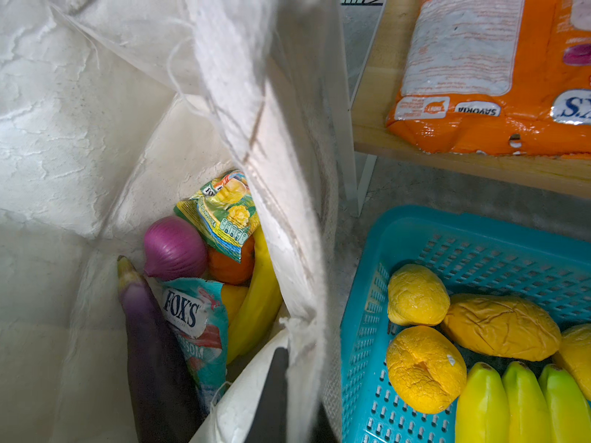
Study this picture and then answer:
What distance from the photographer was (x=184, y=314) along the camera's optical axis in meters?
0.229

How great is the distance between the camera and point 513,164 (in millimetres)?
144

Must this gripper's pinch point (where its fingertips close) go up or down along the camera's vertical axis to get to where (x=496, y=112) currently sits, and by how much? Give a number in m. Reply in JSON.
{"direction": "up", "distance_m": 0.106}

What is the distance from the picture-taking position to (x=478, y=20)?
14.5cm

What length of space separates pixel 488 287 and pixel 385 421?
0.245 meters

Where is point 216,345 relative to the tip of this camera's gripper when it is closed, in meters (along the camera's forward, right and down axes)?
(0.119, -0.065, 0.051)

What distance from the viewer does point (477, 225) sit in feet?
0.631

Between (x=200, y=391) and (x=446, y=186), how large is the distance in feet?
1.069

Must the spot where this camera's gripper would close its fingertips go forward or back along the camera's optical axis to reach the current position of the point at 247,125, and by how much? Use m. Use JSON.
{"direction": "back", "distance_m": 0.040}

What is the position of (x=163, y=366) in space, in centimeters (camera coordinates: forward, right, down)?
(21.6, -11.6, 11.8)

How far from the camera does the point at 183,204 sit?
292mm

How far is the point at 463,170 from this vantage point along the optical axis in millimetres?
157

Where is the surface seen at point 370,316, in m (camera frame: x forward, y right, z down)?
(0.232, 0.068, 0.082)

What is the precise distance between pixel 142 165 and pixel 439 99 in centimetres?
26.3

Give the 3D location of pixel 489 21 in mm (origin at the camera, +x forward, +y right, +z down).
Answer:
(143, 110, -107)

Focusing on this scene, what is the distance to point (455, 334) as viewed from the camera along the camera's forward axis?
23.5 cm

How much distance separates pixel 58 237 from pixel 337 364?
264 millimetres

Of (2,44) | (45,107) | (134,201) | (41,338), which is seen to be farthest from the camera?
(134,201)

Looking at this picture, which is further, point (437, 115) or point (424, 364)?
point (424, 364)

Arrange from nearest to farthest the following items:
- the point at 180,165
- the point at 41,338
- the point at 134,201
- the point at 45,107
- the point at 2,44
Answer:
1. the point at 2,44
2. the point at 45,107
3. the point at 41,338
4. the point at 134,201
5. the point at 180,165

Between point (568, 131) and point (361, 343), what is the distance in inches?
7.36

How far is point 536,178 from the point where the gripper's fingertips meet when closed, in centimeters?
16.3

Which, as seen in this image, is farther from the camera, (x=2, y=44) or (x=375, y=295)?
(x=375, y=295)

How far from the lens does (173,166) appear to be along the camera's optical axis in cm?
27.7

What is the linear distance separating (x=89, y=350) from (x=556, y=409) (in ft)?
1.309

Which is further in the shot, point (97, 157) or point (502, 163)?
point (97, 157)

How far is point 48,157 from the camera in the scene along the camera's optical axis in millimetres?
178
